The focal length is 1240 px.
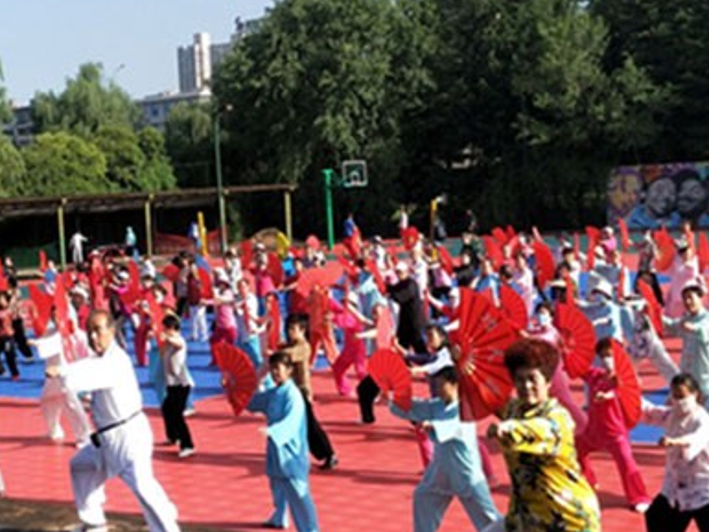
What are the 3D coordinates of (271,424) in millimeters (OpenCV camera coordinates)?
(-573, 1093, 8535)

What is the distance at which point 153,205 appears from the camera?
137 ft

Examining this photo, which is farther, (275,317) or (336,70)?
(336,70)

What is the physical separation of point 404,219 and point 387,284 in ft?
64.1

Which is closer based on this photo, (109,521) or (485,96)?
(109,521)

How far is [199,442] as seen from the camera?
12771mm

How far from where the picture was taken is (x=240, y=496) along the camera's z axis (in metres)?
10.4

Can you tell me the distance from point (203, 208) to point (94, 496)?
4032 cm

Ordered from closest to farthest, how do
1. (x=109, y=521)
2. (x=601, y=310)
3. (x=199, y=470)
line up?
(x=109, y=521) < (x=199, y=470) < (x=601, y=310)

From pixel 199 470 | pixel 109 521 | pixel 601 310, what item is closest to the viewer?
pixel 109 521

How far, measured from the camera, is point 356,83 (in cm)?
5197

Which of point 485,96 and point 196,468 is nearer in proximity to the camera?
point 196,468

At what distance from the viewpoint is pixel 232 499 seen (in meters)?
10.3

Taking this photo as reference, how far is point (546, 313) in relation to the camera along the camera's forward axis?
11749 mm

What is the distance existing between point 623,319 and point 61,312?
722 centimetres

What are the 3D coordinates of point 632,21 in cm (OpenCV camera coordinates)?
(1131, -998, 5190)

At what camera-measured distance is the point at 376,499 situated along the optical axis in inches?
393

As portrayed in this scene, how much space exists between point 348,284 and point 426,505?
9369 millimetres

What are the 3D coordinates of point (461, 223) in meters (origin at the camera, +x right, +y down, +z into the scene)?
(4.46, -1.77, 52.66)

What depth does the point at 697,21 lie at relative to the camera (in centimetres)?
5030

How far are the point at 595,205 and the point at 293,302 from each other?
31.9 m

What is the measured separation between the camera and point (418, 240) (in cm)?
2106

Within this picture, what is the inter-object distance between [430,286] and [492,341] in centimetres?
1156
